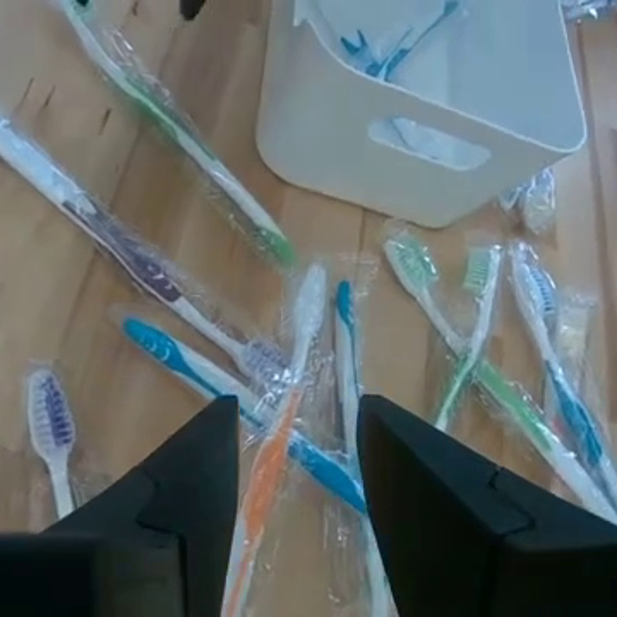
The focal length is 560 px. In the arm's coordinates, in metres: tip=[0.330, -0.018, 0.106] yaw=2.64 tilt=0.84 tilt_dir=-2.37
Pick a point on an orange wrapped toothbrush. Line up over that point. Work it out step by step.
Orange wrapped toothbrush: at (276, 436)
Where the gripper would land: (188, 491)
Error right in the image ≈ 0.036 m
Error up in the image ≈ 0.023 m
Image right, in the arm's axes = (cos(yaw), sin(yaw)) = (cos(2.64), sin(2.64)) = (-0.877, 0.481)
Image up, in the arm's axes = (-sin(yaw), cos(yaw)) = (-0.481, -0.877)
Move = error right × image right + error up × image up = 0.036 × (-0.877, 0.481) + 0.023 × (-0.481, -0.877) = (-0.043, -0.003) m
Goal = tip + move = (0.330, -0.018) + (-0.043, -0.003) = (0.287, -0.021) m
Distance to move = √((-0.043)² + (-0.003)²) = 0.043 m
Lined up before the move (within 0.02 m)? 0.043 ≥ 0.02, so no
